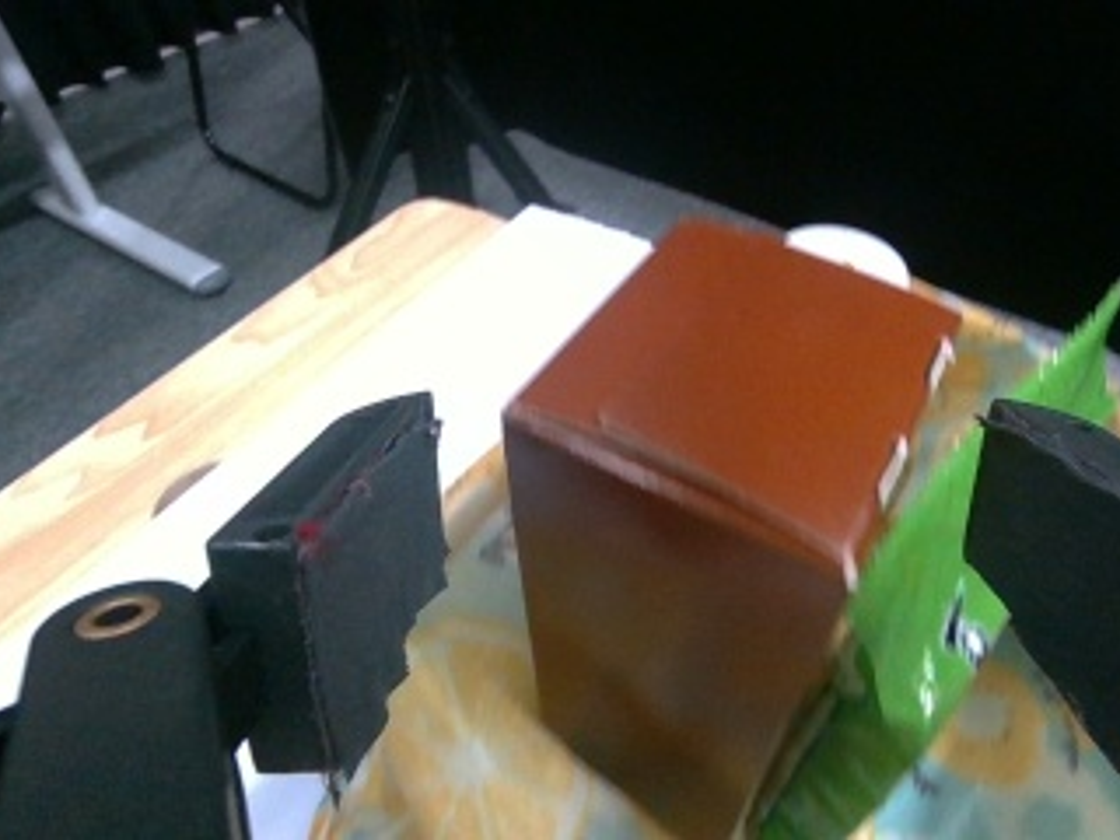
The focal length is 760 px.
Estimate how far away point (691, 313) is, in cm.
10.9
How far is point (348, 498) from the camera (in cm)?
7.2
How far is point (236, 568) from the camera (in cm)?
6.5
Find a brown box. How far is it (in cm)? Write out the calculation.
Position in the image: (719, 526)
Endpoints: (506, 446), (853, 587)
Size in pixels = sqrt((853 - 506)^2 + (587 - 446)^2) = 375 px
True size: about 4.7 cm
Distance from the camera = focal length * true size / size in pixels = 760 * 4.7 / 375 = 9.5 cm
